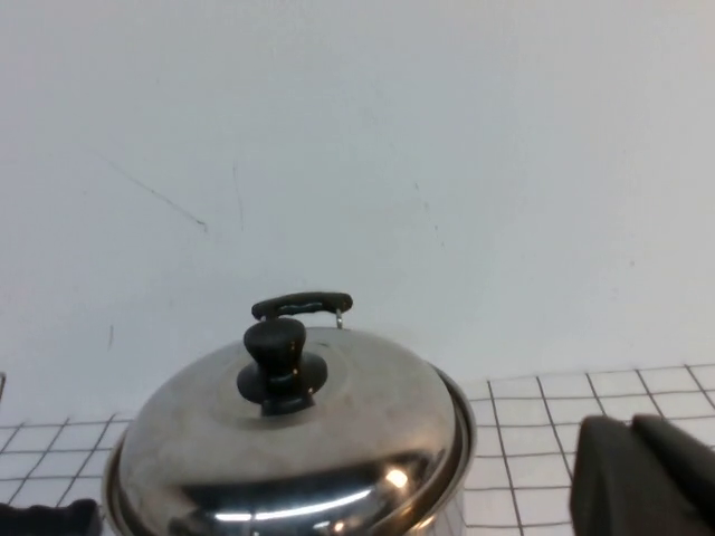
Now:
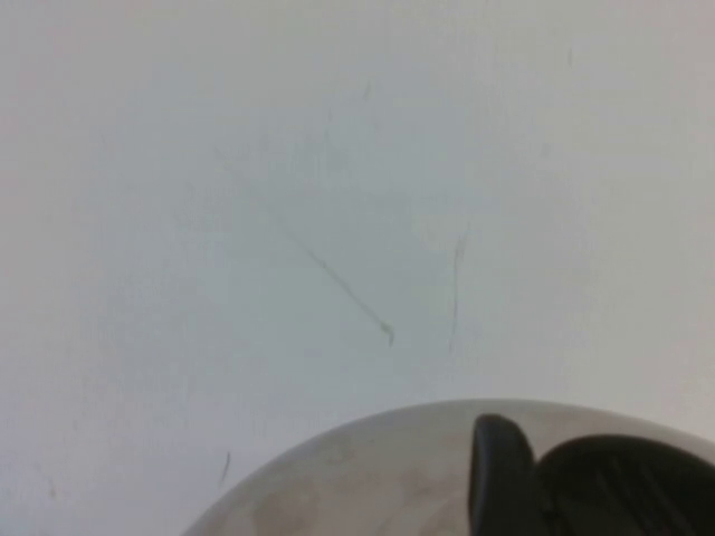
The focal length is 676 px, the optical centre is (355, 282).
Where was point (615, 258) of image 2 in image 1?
[321, 148]
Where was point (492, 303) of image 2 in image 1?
[260, 187]
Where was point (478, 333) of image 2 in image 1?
[256, 207]
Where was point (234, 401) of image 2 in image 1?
[108, 284]
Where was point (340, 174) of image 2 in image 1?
[147, 120]
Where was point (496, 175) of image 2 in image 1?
[244, 108]
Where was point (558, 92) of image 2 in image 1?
[267, 54]
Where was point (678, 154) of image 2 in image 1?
[339, 83]
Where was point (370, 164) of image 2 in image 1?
[165, 111]
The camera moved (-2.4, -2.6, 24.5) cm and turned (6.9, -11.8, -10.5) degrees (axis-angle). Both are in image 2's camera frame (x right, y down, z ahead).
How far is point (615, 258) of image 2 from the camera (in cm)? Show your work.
In image 1: (321, 148)
Lens distortion: small
With the camera's turn undone = (321, 148) rotated by (-6.9, 11.8, 10.5) degrees = (478, 238)
Shift in x = 478 - 615 = -137 px
Pixels from centre = 478 - 355 = 123 px
Depth = (focal length * move right - pixels from centre * move ahead) / shift = (676 * (-2.4) - 123 * 24.5) / (-137) = (-1622.4 - 3013.5) / (-137) = -4635.9 / (-137) = 33.8 cm
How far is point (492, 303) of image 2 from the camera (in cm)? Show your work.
In image 1: (260, 187)
Lens distortion: small
With the camera's turn undone = (260, 187) rotated by (-6.9, 11.8, 10.5) degrees = (411, 266)
Shift in x = 411 - 492 = -81 px
Pixels from centre = 411 - 355 = 56 px
Depth = (focal length * move right - pixels from centre * move ahead) / shift = (676 * (-2.4) - 56 * 24.5) / (-81) = (-1622.4 - 1372) / (-81) = -2994.4 / (-81) = 37.0 cm
